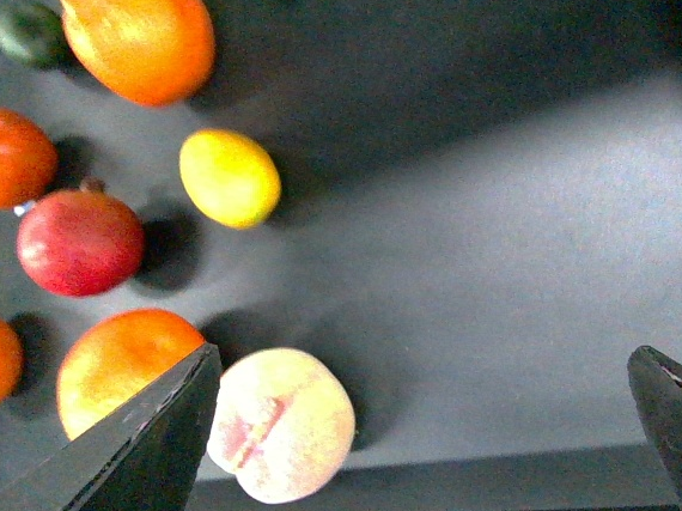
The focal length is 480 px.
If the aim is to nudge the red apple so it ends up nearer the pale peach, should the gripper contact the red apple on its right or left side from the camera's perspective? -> Left
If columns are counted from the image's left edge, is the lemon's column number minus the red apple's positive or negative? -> Positive
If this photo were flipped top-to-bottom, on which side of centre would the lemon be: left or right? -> Left
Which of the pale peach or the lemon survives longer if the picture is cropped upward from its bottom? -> The lemon
